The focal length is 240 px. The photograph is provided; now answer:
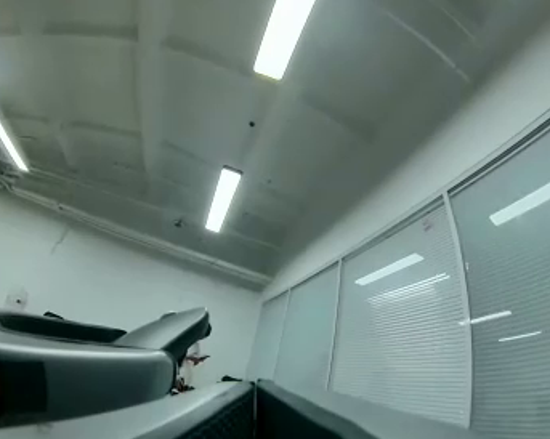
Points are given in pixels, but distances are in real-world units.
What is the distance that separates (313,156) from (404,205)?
1386 millimetres

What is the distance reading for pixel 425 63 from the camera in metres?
1.705

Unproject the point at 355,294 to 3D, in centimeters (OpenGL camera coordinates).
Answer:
(61.1, -54.7, -171.5)

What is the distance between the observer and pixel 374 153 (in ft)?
7.264

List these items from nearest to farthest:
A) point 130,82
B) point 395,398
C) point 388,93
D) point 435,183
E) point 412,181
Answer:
point 395,398, point 435,183, point 412,181, point 388,93, point 130,82

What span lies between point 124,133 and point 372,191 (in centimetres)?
305.2

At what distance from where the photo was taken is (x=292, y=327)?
2.412 metres

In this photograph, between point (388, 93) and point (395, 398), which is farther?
point (388, 93)

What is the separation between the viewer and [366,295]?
1598 mm

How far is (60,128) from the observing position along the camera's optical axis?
267.1cm

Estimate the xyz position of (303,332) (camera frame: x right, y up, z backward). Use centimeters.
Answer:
(29.5, -109.0, -216.9)

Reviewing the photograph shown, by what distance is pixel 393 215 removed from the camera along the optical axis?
164.8 centimetres

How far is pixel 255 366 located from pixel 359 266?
216.2 cm

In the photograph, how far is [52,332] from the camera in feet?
0.357

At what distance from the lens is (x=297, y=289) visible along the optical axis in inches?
106.74

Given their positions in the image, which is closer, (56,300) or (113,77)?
(113,77)

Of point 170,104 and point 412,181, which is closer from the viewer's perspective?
point 412,181

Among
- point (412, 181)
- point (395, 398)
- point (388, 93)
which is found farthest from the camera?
point (388, 93)

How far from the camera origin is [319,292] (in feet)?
7.258

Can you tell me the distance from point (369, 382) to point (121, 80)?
139.06 inches

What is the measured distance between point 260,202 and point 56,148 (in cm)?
335.7

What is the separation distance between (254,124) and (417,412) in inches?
108.13

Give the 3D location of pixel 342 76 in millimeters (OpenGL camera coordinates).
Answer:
(591, 1262, -1986)
